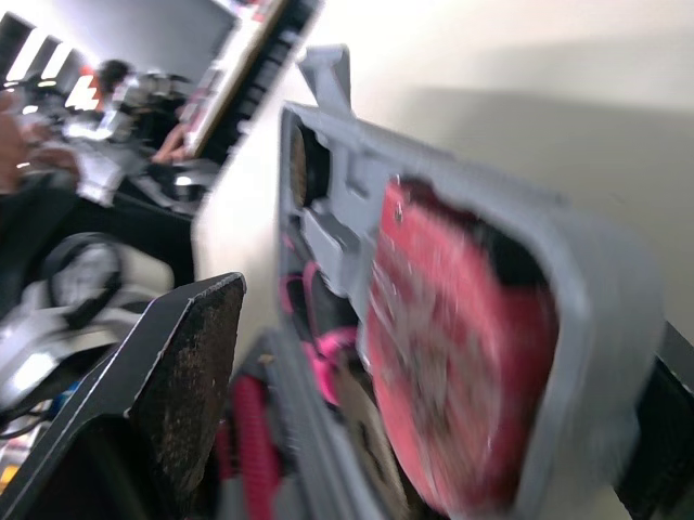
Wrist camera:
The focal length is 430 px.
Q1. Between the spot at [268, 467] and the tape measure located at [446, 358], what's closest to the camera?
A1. The tape measure located at [446, 358].

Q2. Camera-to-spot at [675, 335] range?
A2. Roughly 6.5 centimeters.

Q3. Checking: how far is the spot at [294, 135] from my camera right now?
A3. Roughly 18.5 centimeters.

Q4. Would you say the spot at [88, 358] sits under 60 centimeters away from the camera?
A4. Yes.

